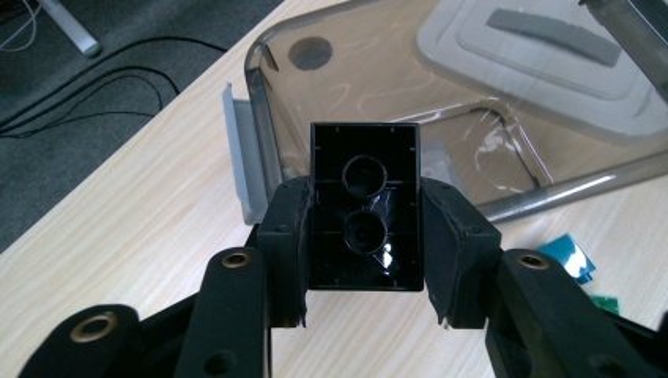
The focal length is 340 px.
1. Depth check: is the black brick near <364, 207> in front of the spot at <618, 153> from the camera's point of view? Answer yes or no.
yes
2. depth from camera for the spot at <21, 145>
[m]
1.214 meters
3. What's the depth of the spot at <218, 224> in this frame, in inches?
12.3 inches
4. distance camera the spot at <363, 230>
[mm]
96 millimeters
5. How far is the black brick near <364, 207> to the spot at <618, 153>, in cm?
31.4 centimeters
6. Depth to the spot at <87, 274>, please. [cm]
30.8 centimeters
